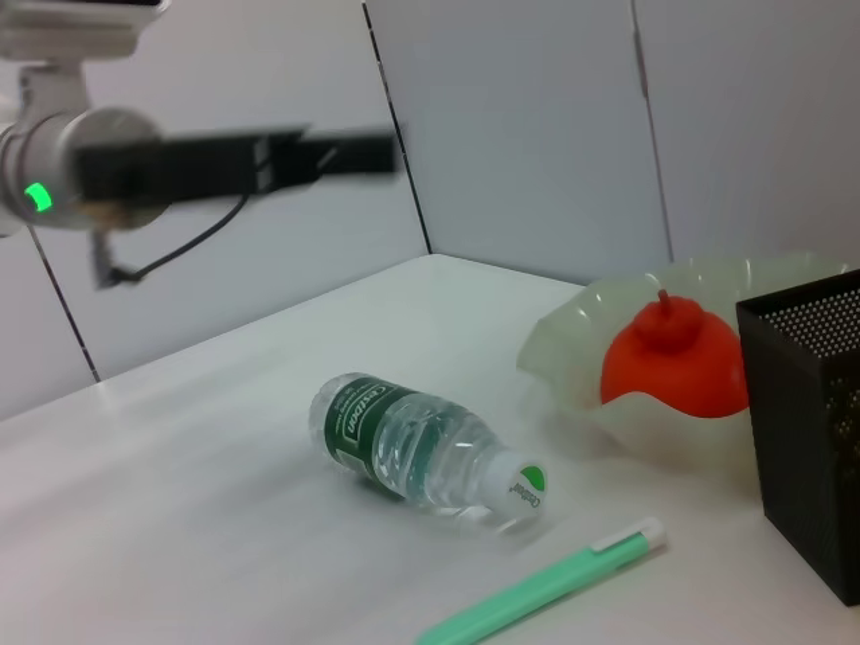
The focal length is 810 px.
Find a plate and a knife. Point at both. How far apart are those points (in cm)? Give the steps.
Plate: pixel (578, 350), depth ≈ 53.5 cm
Knife: pixel (538, 590), depth ≈ 36.9 cm
Offset in the image plane ≈ 11.4 cm
Depth offset = 53.5 - 36.9 = 16.6 cm
Straight-line distance = sqrt(offset in the image plane^2 + depth offset^2) = sqrt(11.4^2 + 16.6^2) = 20.1 cm
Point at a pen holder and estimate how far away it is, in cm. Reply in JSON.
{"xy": [820, 417], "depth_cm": 30.3}
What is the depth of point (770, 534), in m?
0.38
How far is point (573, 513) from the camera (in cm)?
43.1
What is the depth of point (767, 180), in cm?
54.7
